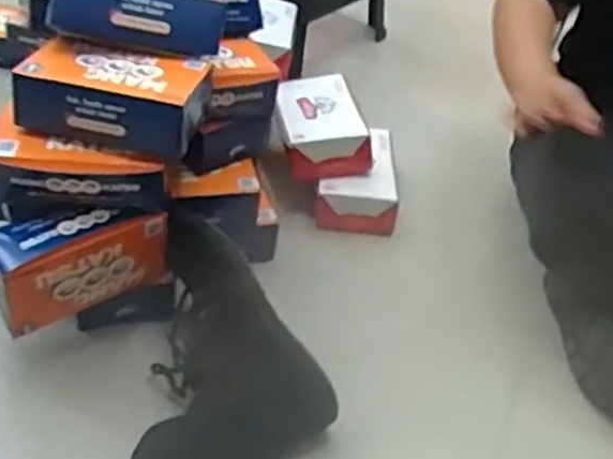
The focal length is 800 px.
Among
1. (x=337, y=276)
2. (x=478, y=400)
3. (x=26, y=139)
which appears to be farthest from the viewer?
(x=337, y=276)

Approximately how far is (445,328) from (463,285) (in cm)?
8.6

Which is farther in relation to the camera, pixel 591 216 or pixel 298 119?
pixel 298 119

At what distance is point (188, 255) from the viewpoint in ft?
3.078

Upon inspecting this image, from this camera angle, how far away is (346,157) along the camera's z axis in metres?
1.097

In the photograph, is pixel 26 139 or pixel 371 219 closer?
pixel 26 139

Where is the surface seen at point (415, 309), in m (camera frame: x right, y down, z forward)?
(0.140, 0.100, 1.040)

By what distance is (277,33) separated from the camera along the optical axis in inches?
46.46

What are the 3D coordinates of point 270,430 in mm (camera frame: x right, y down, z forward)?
(-34, 191, 799)

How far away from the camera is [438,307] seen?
1.041 metres

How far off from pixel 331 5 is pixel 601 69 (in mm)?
612

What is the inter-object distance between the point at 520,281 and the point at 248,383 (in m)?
0.443

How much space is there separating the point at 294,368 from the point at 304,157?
358 millimetres

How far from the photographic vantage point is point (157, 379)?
0.901 m

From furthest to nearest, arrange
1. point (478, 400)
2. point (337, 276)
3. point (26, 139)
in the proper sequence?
1. point (337, 276)
2. point (478, 400)
3. point (26, 139)

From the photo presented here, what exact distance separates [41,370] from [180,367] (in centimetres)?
21.5

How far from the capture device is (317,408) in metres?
0.823

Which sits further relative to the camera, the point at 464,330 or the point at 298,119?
the point at 298,119

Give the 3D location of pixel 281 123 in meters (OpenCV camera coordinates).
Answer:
(-0.035, -0.150, 1.117)

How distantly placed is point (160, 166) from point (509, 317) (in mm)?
498

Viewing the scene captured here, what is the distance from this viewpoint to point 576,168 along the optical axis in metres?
0.970

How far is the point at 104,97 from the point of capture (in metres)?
0.782

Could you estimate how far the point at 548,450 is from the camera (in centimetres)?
89.8
